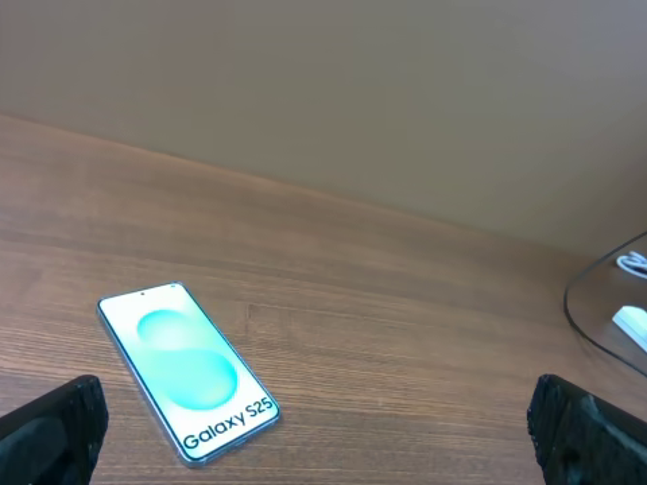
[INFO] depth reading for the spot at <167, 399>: 270 mm
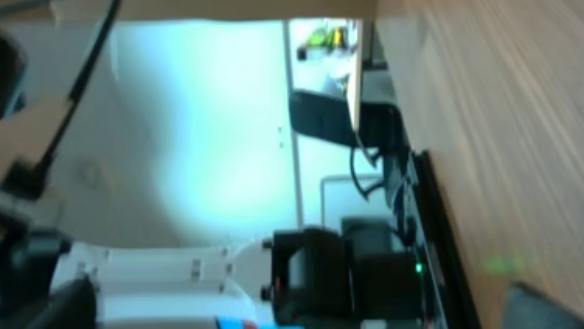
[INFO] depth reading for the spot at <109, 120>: 3453 mm
